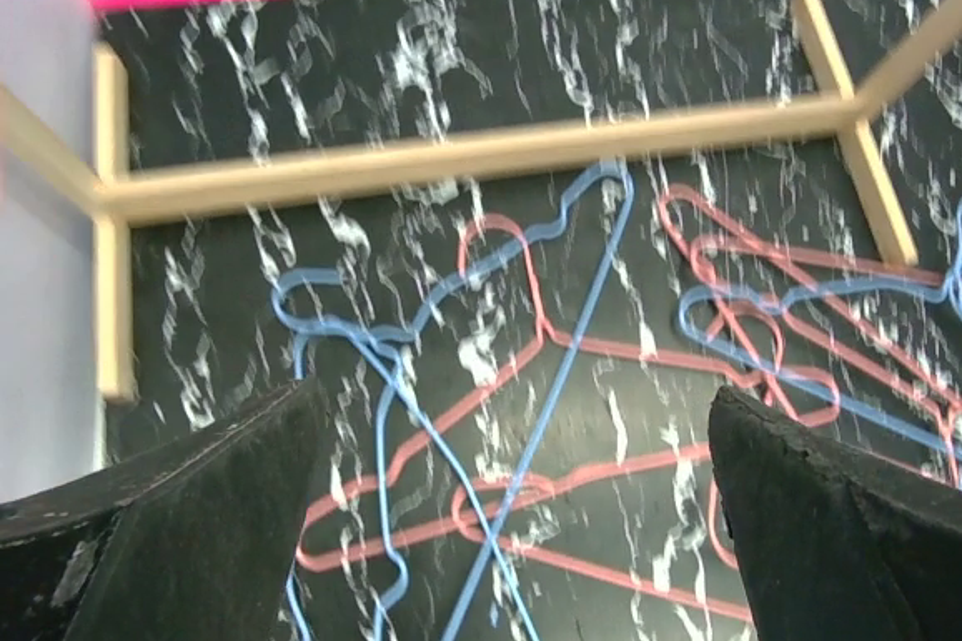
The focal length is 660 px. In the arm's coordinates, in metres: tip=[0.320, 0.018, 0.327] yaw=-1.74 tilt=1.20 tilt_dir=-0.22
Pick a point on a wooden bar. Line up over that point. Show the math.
Wooden bar: at (112, 278)
Going straight down, the gripper lands at: (463, 484)
Gap right in the image ≈ -0.246 m
Gap up in the image ≈ 0.132 m
Image right, in the arm's axes = (cos(yaw), sin(yaw)) = (cos(-1.74), sin(-1.74)) = (-0.168, -0.986)
Image up, in the arm's axes = (-sin(yaw), cos(yaw)) = (0.986, -0.168)
Move = gap right × image right + gap up × image up = -0.246 × (-0.168, -0.986) + 0.132 × (0.986, -0.168) = (0.171, 0.220) m
Goal = tip + move = (0.320, 0.018) + (0.171, 0.220) = (0.491, 0.238) m
Length of the move = √(0.171² + 0.220²) = 0.279 m
Lined up already (within 0.02 m)? 0.279 ≥ 0.02, so no
